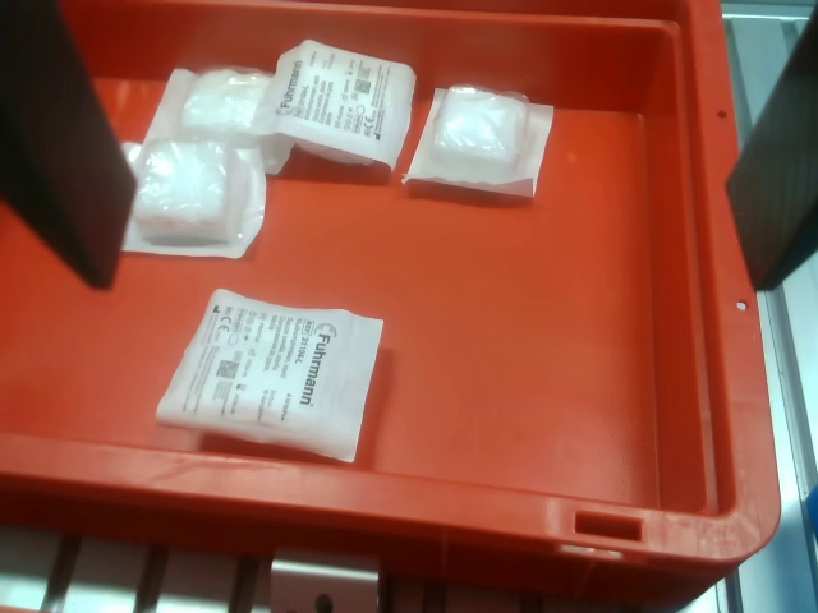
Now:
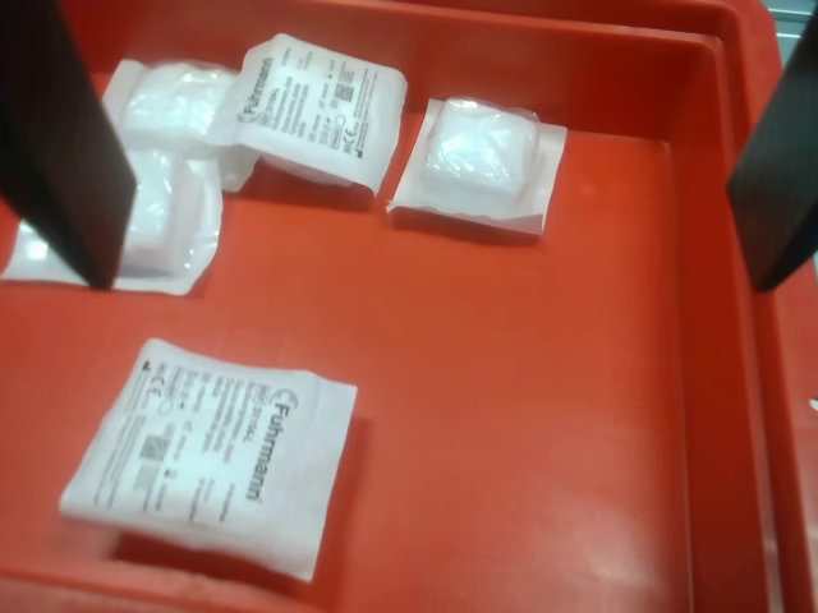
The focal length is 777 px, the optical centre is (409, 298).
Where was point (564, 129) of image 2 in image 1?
[551, 107]
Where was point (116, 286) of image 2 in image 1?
[184, 253]
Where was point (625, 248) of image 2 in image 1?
[605, 204]
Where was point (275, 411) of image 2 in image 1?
[319, 340]
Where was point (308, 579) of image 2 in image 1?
[351, 461]
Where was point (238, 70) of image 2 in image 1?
[273, 73]
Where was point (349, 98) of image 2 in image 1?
[367, 91]
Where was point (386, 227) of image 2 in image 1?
[403, 197]
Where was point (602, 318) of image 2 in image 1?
[586, 262]
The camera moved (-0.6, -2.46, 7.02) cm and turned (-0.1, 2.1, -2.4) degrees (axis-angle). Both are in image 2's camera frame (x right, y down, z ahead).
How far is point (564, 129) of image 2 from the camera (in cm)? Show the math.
Same point in image 1: (551, 107)
Lens distortion: small
Corrected for the turn = (551, 107) rotated by (0.1, -2.1, 2.4) degrees = (530, 112)
Parallax in x = 530 - 564 = -34 px
Pixels from centre = 530 - 409 = 121 px
Depth = (focal length * move right - pixels from centre * move ahead) / parallax = (777 * (-0.6) - 121 * 7.02) / (-34) = (-466.2 - 849.42) / (-34) = -1315.62 / (-34) = 38.7 cm
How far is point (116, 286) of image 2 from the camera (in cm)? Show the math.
Same point in image 1: (184, 253)
Lens distortion: small
Corrected for the turn = (184, 253) rotated by (0.1, -2.1, 2.4) degrees = (155, 241)
Parallax in y = 241 - 286 = -45 px
Pixels from centre = 241 - 298 = -57 px
Depth = (focal length * move down - pixels from centre * move ahead) / parallax = (777 * (-2.46) - (-57) * 7.02) / (-45) = (-1911.42 - (-400.14)) / (-45) = -1511.28 / (-45) = 33.6 cm
